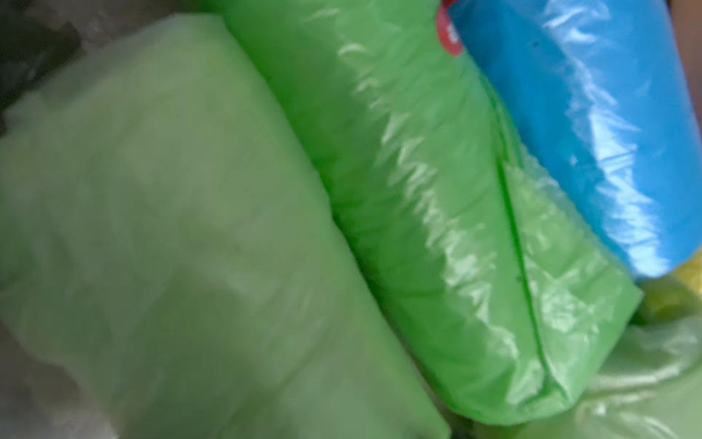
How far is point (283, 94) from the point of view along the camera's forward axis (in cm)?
7.9

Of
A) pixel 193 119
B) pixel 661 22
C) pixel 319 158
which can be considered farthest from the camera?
pixel 661 22

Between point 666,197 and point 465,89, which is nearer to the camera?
point 465,89

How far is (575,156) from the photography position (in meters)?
0.110

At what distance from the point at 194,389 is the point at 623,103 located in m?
0.097

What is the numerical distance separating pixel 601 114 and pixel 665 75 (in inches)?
0.62

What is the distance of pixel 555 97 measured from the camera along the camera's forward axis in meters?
0.105

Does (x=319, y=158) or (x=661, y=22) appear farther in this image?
(x=661, y=22)

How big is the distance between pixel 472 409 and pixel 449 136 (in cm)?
5.7

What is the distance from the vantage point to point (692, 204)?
119 mm

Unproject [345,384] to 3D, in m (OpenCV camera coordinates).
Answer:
(-0.002, 0.023, 0.077)

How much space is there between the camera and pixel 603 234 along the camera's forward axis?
0.117 meters

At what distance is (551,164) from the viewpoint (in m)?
0.111

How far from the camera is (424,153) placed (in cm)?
8.5

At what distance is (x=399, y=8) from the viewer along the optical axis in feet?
0.254

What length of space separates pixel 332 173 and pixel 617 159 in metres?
0.064

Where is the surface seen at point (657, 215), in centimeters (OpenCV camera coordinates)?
(6.7, -0.2, 11.7)

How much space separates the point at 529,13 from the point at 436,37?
28mm

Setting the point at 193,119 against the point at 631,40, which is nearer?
the point at 193,119

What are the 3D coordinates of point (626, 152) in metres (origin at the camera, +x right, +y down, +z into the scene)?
(0.057, -0.014, 0.110)

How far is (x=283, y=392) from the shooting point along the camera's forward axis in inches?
2.79

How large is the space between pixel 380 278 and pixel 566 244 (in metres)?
0.036

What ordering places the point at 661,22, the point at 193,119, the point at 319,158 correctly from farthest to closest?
the point at 661,22, the point at 319,158, the point at 193,119
